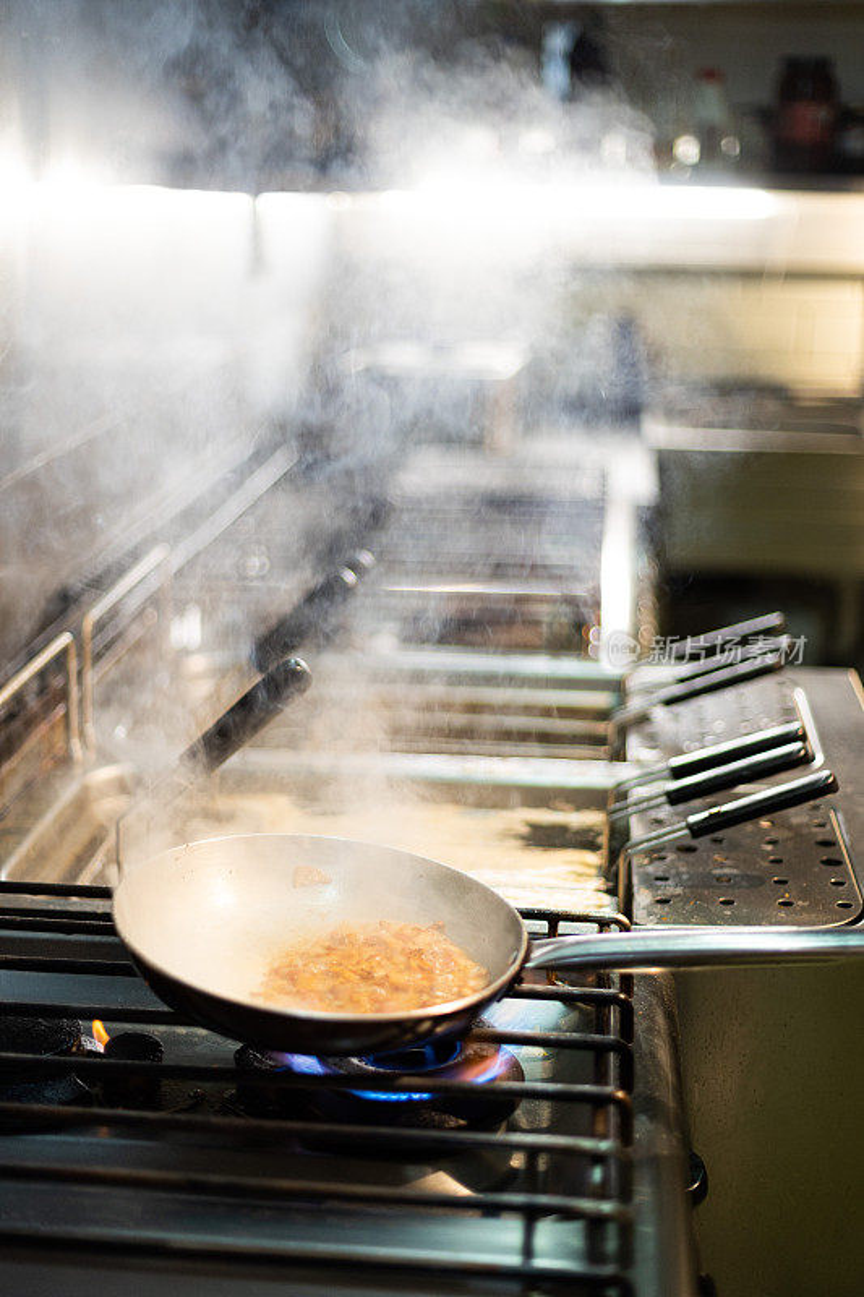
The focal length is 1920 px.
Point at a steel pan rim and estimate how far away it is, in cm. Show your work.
Location: (323, 1015)
Edges: (112, 915), (521, 967)
Size in the image = √((521 - 112)² + (967 - 915)²) = 412 px
True size ≈ 26.9 cm
Depth = focal length × true size / size in the image = 1920 × 26.9 / 412 = 125.4 cm
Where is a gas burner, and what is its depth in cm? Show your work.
Location: (394, 1104)
Edges: (239, 1085), (521, 1078)
Size in the image = √((521 - 239)² + (1085 - 1078)²) = 282 px
True size ≈ 19.3 cm
Depth = focal length × true size / size in the image = 1920 × 19.3 / 282 = 131.4 cm
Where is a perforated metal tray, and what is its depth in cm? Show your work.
Location: (754, 851)
Edges: (718, 696), (761, 923)
Size in the image = √((761 - 718)² + (923 - 696)²) = 231 px
True size ≈ 20.1 cm
Depth = focal length × true size / size in the image = 1920 × 20.1 / 231 = 167.1 cm
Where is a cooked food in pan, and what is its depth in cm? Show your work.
Location: (373, 970)
Edges: (265, 978), (483, 968)
Size in the image = √((483 - 265)² + (978 - 968)²) = 218 px
True size ≈ 15.4 cm
Depth = focal length × true size / size in the image = 1920 × 15.4 / 218 = 135.6 cm
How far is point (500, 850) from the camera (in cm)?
188.7
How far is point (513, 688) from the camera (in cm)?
223.0
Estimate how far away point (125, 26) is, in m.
2.325
